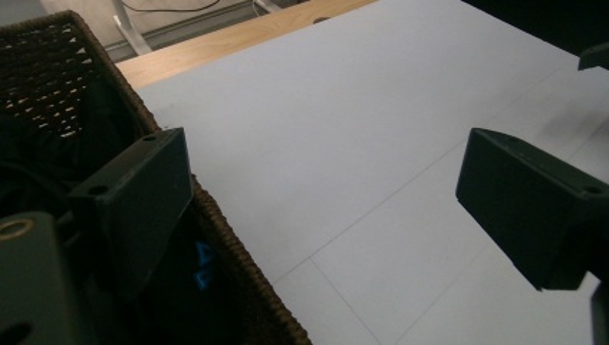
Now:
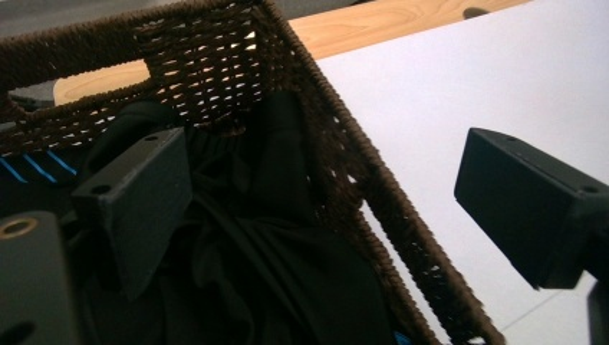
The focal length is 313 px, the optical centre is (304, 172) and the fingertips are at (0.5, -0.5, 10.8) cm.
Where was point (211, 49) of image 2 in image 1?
[47, 65]
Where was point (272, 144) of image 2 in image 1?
[89, 120]
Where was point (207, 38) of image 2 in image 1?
[37, 55]
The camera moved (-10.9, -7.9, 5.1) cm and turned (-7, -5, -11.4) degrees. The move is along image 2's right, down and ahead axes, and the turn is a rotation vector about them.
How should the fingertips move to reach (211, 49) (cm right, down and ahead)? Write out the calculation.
Same point in image 1: (47, 65)
Lens distortion: small
With the camera's turn undone = (47, 65) rotated by (7, 5, 11.4) degrees = (105, -18)
Shift in x = 105 - 211 = -106 px
Pixels from centre = 105 - 304 = -199 px
Depth = (focal length * move right - pixels from centre * move ahead) / shift = (313 * (-10.9) - (-199) * 5.1) / (-106) = (-3411.7 - (-1014.9)) / (-106) = -2396.8 / (-106) = 22.6 cm
Right of the camera = (x - centre x) * depth / focal length = (211 - 304) * 22.6 / 313 = -6.7 cm
Down from the camera = (y - centre y) * depth / focal length = (49 - 172) * 22.6 / 313 = -8.9 cm
From the fingertips = (right, down, depth) - fingertips = (-6.7, -8.9, 22.6) - (0.5, -0.5, 10.8) = (-7.2, -8.4, 11.8) cm
Between the fingers? no
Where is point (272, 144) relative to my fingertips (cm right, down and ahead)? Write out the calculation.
Same point in image 1: (89, 120)
Lens distortion: small
With the camera's turn undone = (89, 120) rotated by (7, 5, 11.4) degrees = (138, 45)
Shift in x = 138 - 272 = -134 px
Pixels from centre = 138 - 304 = -166 px
Depth = (focal length * move right - pixels from centre * move ahead) / shift = (313 * (-10.9) - (-166) * 5.1) / (-134) = (-3411.7 - (-846.6)) / (-134) = -2565.1 / (-134) = 19.1 cm
Right of the camera = (x - centre x) * depth / focal length = (272 - 304) * 19.1 / 313 = -2.0 cm
Down from the camera = (y - centre y) * depth / focal length = (144 - 172) * 19.1 / 313 = -1.7 cm
From the fingertips = (right, down, depth) - fingertips = (-2.0, -1.7, 19.1) - (0.5, -0.5, 10.8) = (-2.5, -1.2, 8.3) cm
Between the fingers? no
